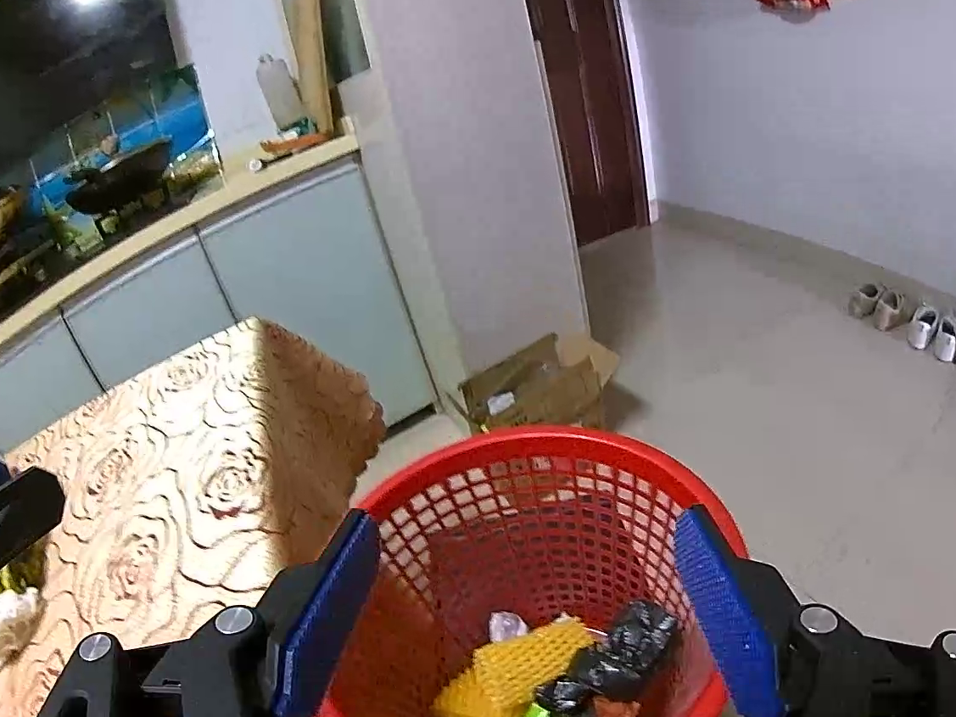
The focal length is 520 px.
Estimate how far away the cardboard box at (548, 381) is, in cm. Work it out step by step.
Actual size ≈ 30.4 cm
Opposite edges: (462, 385), (609, 379)
Apparent size = √((609 − 462)² + (385 − 379)²) = 147 px
Depth = focal length × actual size / apparent size = 520 × 30.4 / 147 = 107.5 cm
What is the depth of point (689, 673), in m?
0.228
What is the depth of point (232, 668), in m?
0.060
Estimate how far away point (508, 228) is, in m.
0.982
